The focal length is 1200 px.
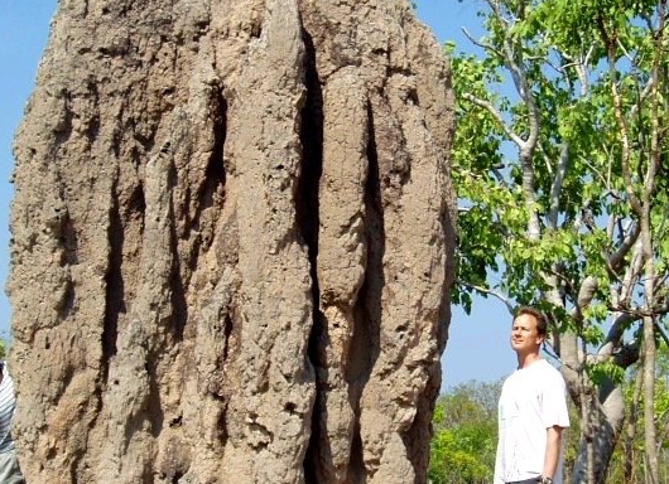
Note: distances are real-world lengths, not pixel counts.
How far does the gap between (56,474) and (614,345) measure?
667 centimetres

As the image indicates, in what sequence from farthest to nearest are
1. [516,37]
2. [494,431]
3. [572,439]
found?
[494,431]
[572,439]
[516,37]

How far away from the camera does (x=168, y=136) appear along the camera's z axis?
22.1ft

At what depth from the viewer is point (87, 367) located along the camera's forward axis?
662cm

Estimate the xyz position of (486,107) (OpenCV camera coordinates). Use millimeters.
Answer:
(1546, -1366, 12117)

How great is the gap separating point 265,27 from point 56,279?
1789mm

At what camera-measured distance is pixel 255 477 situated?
6086 mm

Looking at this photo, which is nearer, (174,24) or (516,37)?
(174,24)

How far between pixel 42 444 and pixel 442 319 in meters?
2.26

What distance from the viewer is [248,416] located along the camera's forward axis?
241 inches

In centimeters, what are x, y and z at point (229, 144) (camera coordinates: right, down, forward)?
(-58, -54, 661)

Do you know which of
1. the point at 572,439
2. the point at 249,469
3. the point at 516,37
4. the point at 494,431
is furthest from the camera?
the point at 494,431

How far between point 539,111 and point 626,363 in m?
2.70

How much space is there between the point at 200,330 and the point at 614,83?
3094 millimetres

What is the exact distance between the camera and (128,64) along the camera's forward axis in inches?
274

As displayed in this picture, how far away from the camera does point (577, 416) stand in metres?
13.1

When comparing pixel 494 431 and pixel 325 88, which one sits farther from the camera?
pixel 494 431

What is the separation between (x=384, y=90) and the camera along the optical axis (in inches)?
261

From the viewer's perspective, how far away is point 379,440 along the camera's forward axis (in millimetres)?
6268

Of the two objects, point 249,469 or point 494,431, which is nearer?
point 249,469

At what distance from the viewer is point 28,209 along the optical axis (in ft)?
21.9

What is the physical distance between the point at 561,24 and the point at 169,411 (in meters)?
3.80

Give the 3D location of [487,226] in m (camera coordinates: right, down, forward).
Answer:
(1.42, -0.15, 11.02)
